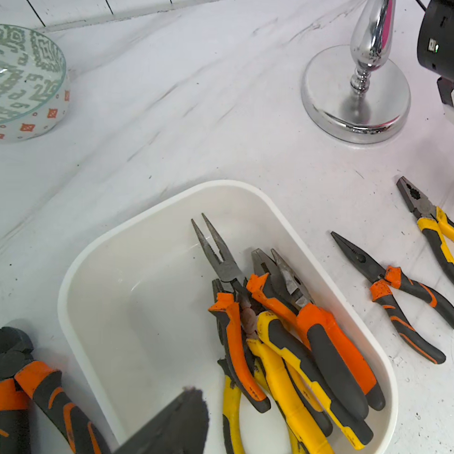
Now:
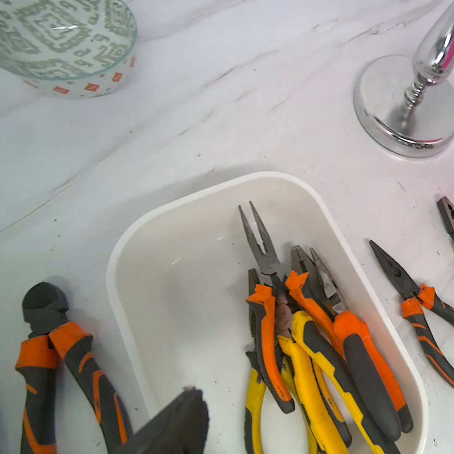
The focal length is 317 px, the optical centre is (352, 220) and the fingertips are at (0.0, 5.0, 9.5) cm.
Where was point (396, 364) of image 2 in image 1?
[363, 347]
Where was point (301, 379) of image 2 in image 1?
[273, 377]
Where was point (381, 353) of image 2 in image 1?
[350, 339]
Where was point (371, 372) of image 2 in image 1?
[334, 358]
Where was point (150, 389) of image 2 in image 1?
[117, 415]
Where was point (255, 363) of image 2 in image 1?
[227, 370]
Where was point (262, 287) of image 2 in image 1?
[223, 295]
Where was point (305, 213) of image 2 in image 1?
[259, 215]
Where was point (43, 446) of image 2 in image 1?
out of view
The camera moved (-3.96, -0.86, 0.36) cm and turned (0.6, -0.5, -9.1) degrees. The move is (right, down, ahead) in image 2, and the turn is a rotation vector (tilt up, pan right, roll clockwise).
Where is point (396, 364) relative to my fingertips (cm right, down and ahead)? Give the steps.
Same point in image 1: (363, 347)
Lens distortion: small
With the camera's turn undone = (363, 347) rotated by (-0.6, 0.5, 9.1) degrees = (345, 351)
Parallax in x = 345 - 396 = -51 px
Pixels from centre = 345 - 352 = -7 px
Depth = (focal length * move right - pixels from centre * move ahead) / parallax = (317 * (-3.96) - (-7) * 0.36) / (-51) = (-1255.32 - (-2.52)) / (-51) = -1252.8 / (-51) = 24.6 cm
Right of the camera: about 3.4 cm
Down from the camera: about 10.6 cm
From the fingertips = (right, down, depth) - fingertips = (3.4, 10.6, 24.6) - (0.0, 5.0, 9.5) = (3.4, 5.6, 15.1) cm
Is that point where the fingertips would close? no
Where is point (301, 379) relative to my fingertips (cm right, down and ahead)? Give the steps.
Same point in image 1: (273, 377)
Lens distortion: small
With the camera's turn undone = (273, 377) rotated by (-0.6, 0.5, 9.1) degrees = (251, 366)
Parallax in x = 251 - 301 = -50 px
Pixels from centre = 251 - 352 = -101 px
Depth = (focal length * move right - pixels from centre * move ahead) / parallax = (317 * (-3.96) - (-101) * 0.36) / (-50) = (-1255.32 - (-36.36)) / (-50) = -1218.96 / (-50) = 24.4 cm
Right of the camera: about -4.0 cm
Down from the camera: about 11.5 cm
From the fingertips = (right, down, depth) - fingertips = (-4.0, 11.5, 24.4) - (0.0, 5.0, 9.5) = (-4.0, 6.5, 14.9) cm
Is that point where the fingertips would close? no
